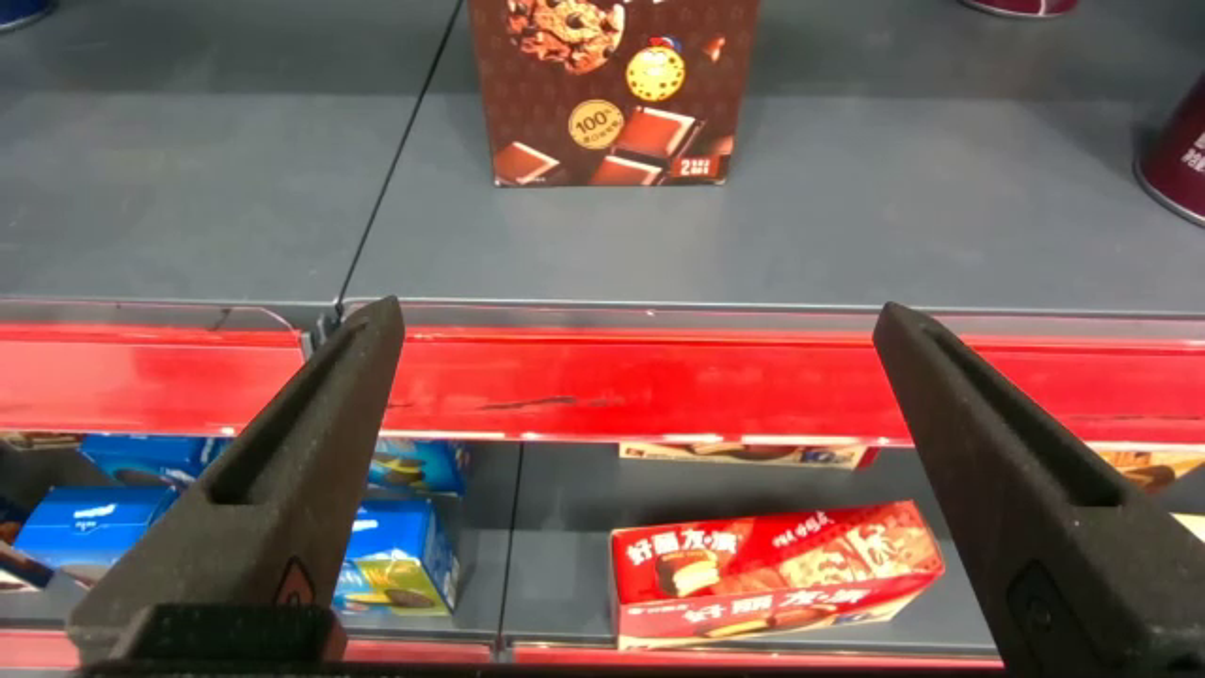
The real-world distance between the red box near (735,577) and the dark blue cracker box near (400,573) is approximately 26 centimetres.
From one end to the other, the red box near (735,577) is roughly 25 centimetres.
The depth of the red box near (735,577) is 46 centimetres.
